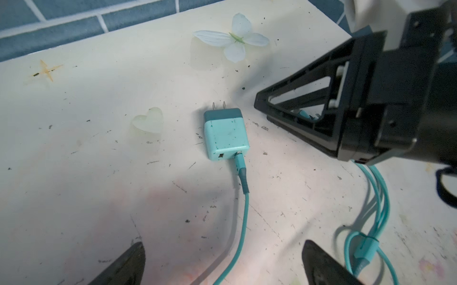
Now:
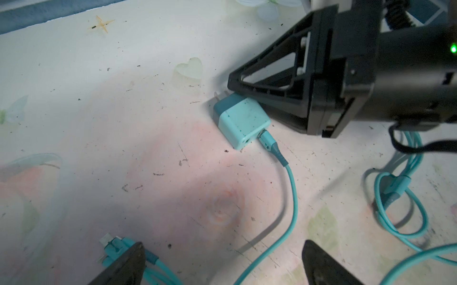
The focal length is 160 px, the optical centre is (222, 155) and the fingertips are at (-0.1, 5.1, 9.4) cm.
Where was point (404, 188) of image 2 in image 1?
[374, 251]
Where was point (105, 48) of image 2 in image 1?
[48, 101]
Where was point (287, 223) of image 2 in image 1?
out of view
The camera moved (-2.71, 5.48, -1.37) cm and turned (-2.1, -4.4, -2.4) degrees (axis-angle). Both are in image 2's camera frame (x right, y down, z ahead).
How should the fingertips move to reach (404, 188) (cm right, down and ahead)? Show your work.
Same point in image 1: (374, 251)
Lens distortion: small
With the camera's turn undone = (374, 251) rotated by (2.1, 4.4, 2.4) degrees = (391, 257)
Parallax in y = 257 - 188 = 69 px
Pixels from centre = 257 - 155 = 102 px
Depth = (focal length × move down - pixels from centre × move ahead) / parallax = (160 × 5.48 - 102 × (-1.37)) / 69 = (876.8 - (-139.74)) / 69 = 1016.54 / 69 = 14.7 cm
Right of the camera ≈ 16.8 cm
Down from the camera ≈ 2.8 cm
From the fingertips = (right, down, depth) - fingertips = (16.8, 2.8, 14.7) - (-0.1, 5.1, 9.4) = (16.9, -2.3, 5.3) cm
Would the fingertips close on that exact spot? no
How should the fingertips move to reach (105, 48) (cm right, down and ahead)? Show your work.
Same point in image 1: (48, 101)
Lens distortion: small, but non-square pixels can throw off triangulation
Depth ≈ 20.1 cm
Right of the camera ≈ -14.6 cm
Down from the camera ≈ -12.6 cm
From the fingertips = (right, down, depth) - fingertips = (-14.6, -12.6, 20.1) - (-0.1, 5.1, 9.4) = (-14.5, -17.7, 10.7) cm
Would the fingertips close on that exact spot? no
